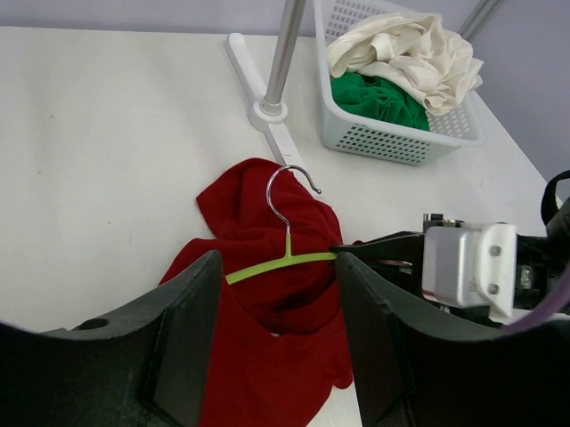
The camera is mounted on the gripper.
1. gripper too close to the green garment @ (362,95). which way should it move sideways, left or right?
Left.
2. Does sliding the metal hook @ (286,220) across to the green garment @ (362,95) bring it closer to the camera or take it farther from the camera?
Farther.
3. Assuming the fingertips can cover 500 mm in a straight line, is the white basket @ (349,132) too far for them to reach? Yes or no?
No.
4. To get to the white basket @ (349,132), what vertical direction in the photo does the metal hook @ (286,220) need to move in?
Up.
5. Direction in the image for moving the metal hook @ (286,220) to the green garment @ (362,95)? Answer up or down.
Up.
